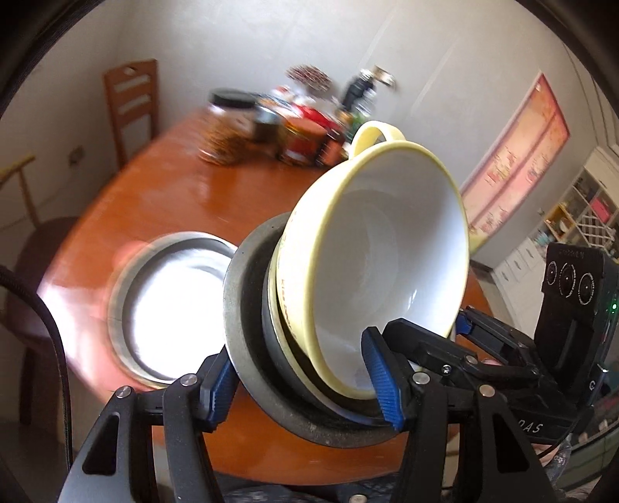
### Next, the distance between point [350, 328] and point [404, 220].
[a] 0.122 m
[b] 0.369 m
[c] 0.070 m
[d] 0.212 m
c

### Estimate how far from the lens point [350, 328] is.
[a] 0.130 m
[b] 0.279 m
a

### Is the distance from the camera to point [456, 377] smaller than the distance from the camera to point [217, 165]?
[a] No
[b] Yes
b

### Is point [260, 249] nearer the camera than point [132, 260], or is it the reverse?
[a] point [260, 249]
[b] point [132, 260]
a

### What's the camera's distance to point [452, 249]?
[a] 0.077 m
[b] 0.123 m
b

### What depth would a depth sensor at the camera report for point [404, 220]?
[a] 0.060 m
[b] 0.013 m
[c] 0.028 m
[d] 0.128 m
d

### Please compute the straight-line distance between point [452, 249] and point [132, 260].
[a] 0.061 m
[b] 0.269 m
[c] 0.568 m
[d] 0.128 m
b

